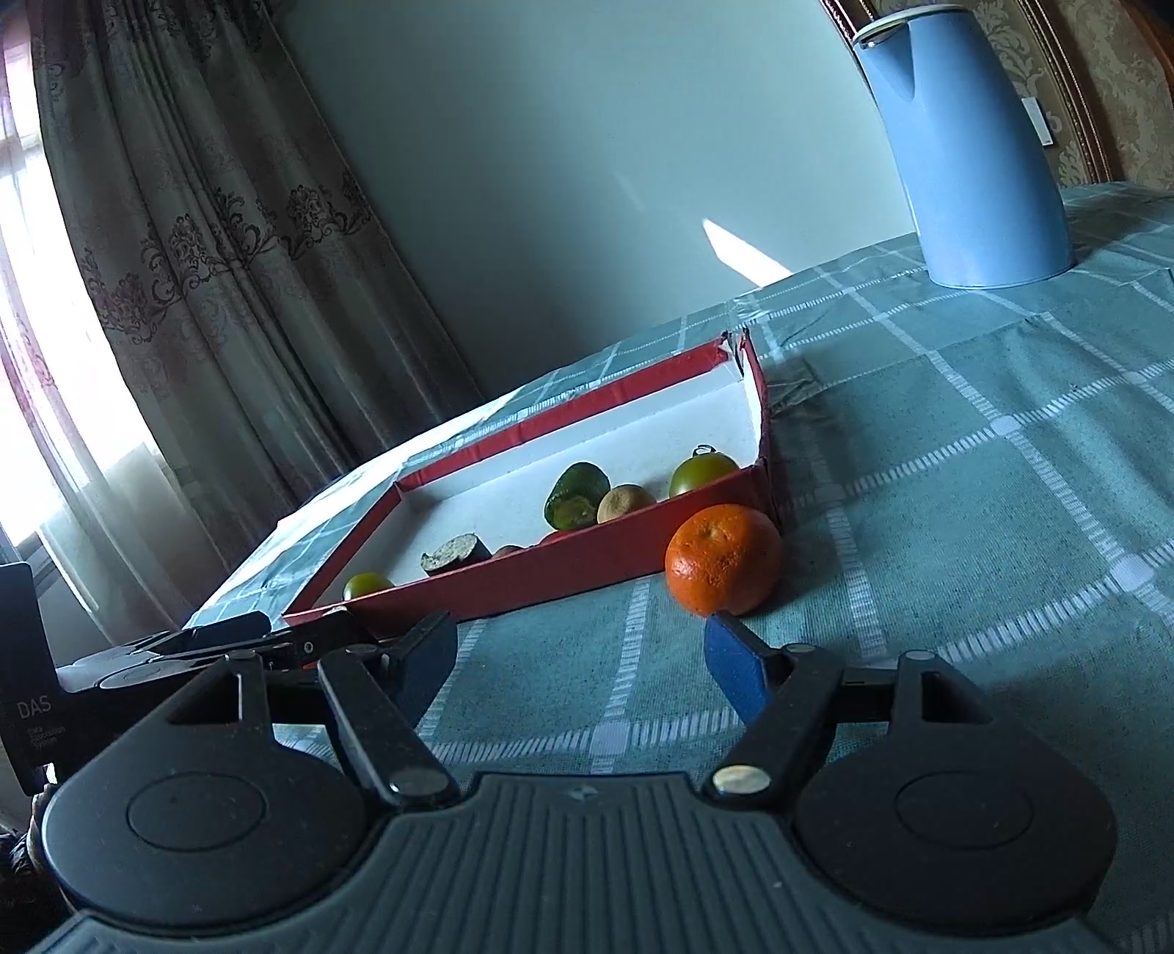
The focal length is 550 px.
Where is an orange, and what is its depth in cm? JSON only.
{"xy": [723, 558], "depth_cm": 17.7}
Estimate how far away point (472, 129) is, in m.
1.06
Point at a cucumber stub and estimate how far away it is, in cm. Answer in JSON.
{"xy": [572, 505], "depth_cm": 28.7}
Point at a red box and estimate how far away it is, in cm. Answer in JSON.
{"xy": [637, 425], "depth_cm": 38.2}
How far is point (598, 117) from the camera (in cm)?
94.1
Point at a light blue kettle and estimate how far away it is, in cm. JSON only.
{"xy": [984, 197], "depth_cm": 27.4}
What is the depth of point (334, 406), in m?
1.14
